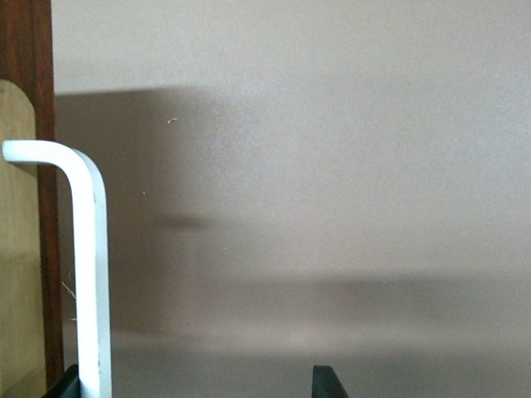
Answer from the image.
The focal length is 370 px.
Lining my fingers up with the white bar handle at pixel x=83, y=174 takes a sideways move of 3.7 cm left.
